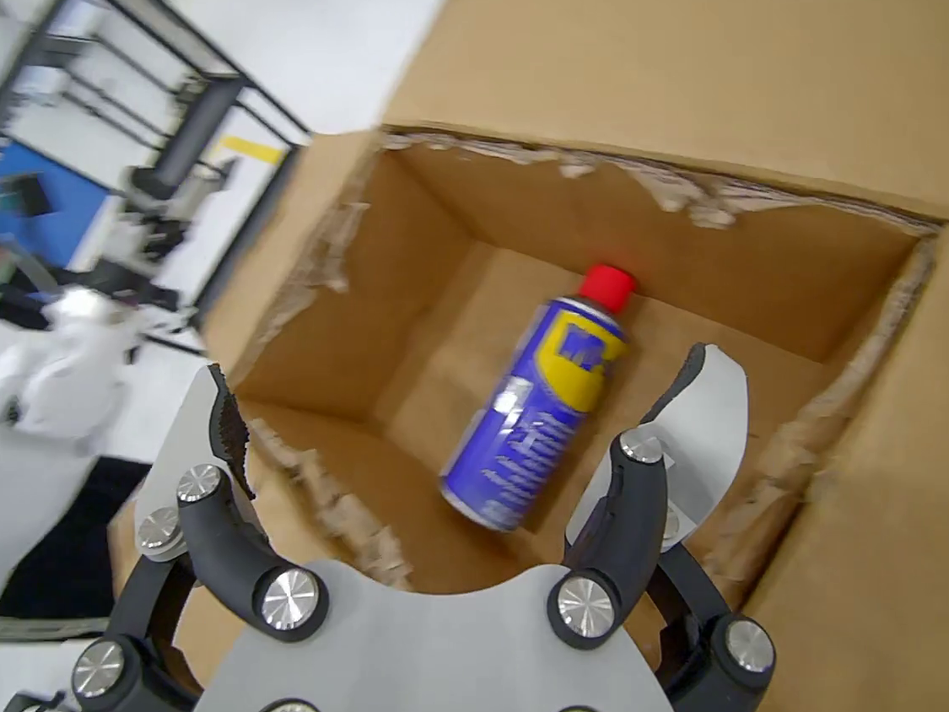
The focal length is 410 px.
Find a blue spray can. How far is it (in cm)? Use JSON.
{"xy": [514, 440], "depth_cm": 26.7}
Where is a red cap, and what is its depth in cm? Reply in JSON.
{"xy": [608, 285], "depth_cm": 28.8}
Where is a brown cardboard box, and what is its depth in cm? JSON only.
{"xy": [755, 115], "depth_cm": 14.0}
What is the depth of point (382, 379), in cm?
39.6
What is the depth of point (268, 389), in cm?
31.8
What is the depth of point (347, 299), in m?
0.330
